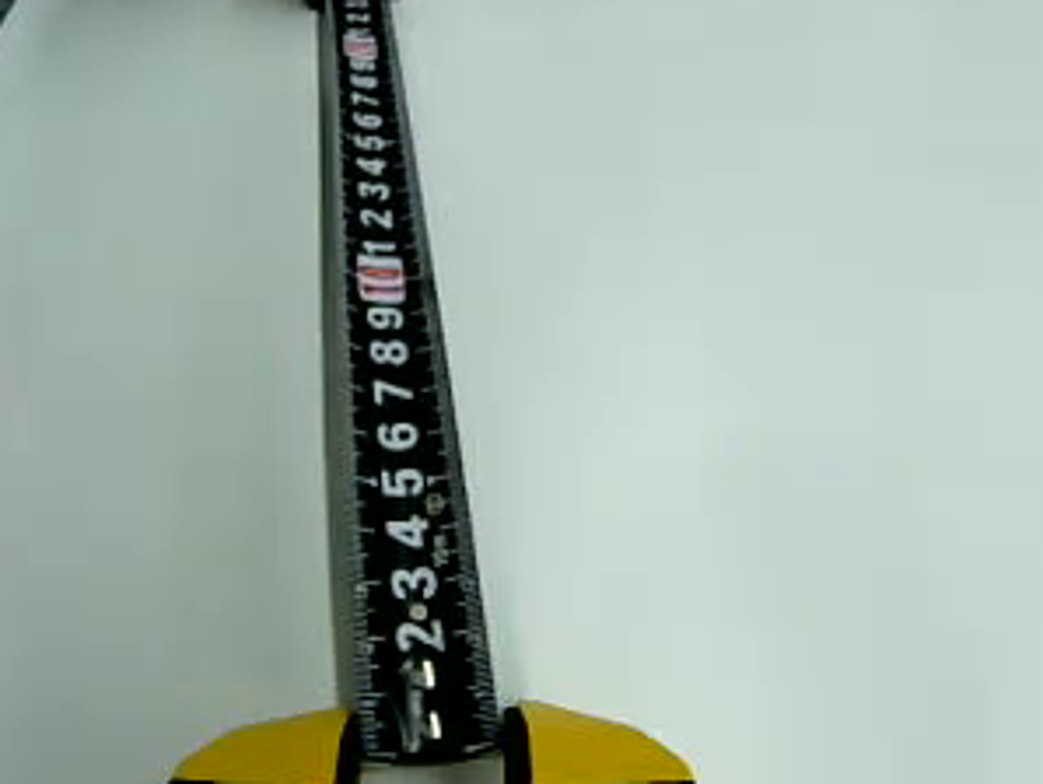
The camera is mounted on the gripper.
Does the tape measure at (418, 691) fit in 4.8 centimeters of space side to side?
yep

